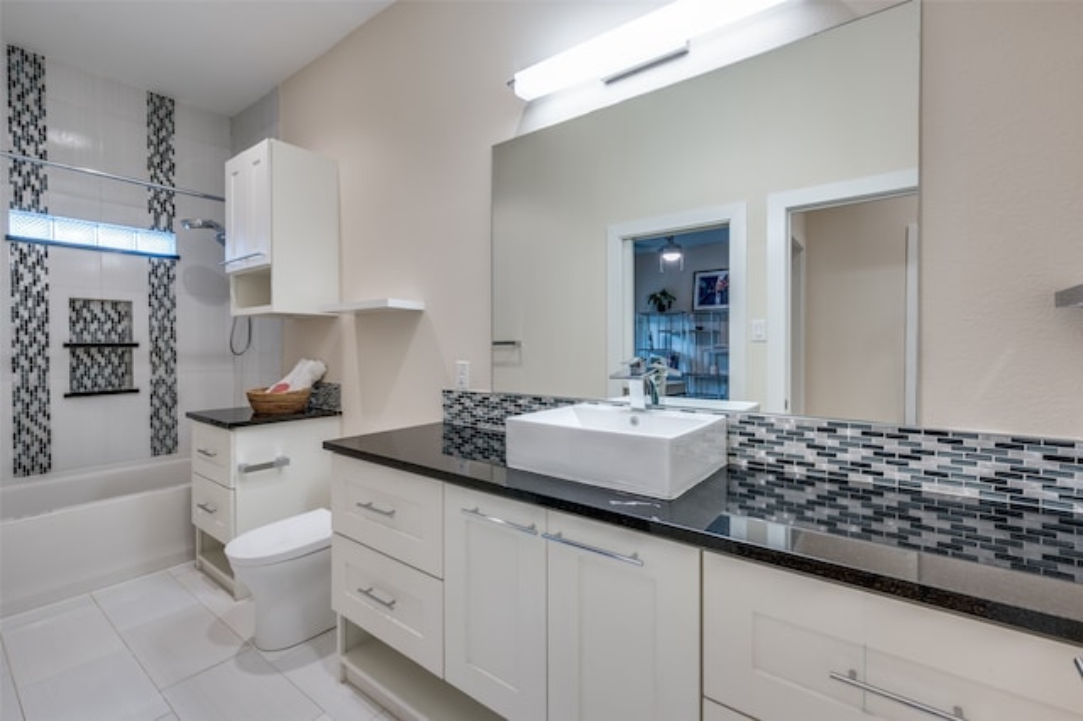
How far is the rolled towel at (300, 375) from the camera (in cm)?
271.1
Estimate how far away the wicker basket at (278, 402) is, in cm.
252.0
